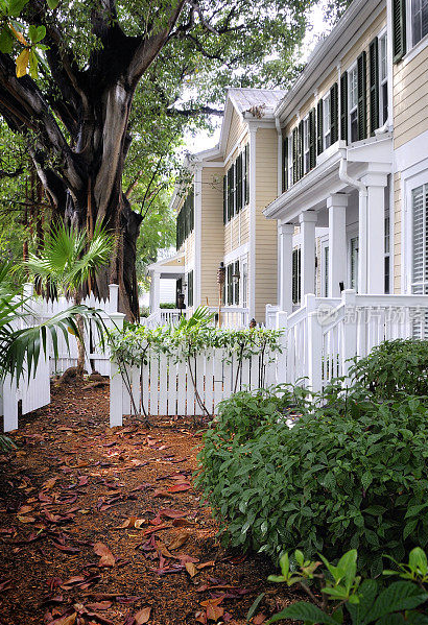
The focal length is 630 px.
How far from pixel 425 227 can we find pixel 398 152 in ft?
4.74

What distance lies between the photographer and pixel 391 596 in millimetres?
1360

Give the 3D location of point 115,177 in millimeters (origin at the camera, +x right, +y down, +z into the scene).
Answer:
(-2050, -2796, 13080)

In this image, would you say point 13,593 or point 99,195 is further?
point 99,195

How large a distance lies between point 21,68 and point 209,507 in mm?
3149

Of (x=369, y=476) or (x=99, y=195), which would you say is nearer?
(x=369, y=476)

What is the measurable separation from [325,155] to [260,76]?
10.9 metres

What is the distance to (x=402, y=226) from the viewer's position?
869 cm

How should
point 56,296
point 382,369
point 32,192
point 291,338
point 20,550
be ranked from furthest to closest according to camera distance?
point 32,192 → point 56,296 → point 291,338 → point 382,369 → point 20,550

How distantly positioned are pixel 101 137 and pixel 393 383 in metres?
9.42

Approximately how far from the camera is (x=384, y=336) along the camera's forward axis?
725cm

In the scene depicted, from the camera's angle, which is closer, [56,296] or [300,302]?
[56,296]

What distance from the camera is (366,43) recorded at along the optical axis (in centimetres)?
1158

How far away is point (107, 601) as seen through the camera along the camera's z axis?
10.7 ft

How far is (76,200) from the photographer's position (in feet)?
42.3

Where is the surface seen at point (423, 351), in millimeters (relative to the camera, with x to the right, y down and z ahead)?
(1794, 331, 5460)

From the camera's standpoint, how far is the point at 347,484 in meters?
3.05

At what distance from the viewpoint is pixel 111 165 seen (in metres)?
12.8

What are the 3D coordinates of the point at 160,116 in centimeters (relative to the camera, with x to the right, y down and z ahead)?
(-143, -521, 1675)

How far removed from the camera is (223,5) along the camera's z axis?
16.1 meters

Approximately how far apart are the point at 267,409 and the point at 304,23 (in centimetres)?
1482

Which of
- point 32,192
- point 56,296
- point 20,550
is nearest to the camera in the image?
point 20,550

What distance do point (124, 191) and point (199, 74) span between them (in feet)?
16.7
